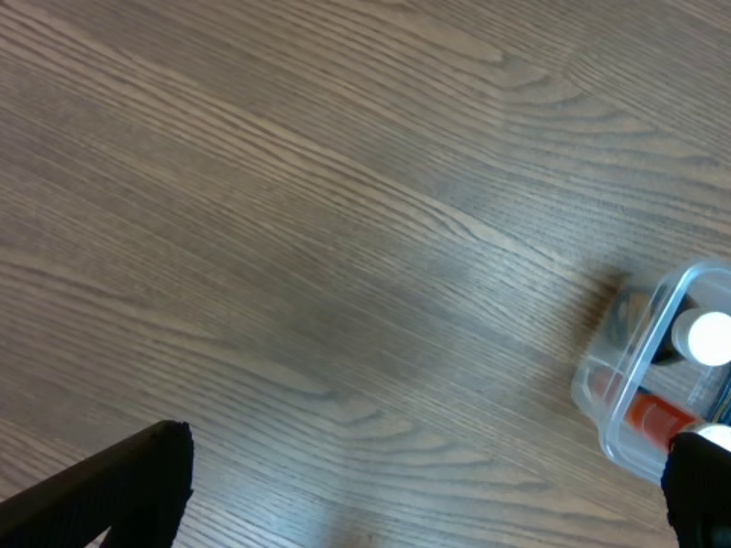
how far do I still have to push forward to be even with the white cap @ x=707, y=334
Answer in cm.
15.2 cm
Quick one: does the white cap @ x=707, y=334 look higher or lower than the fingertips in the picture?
higher
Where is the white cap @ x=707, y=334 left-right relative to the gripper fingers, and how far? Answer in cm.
15.0 cm to the right
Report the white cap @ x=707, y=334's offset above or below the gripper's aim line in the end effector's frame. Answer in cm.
7.2 cm down
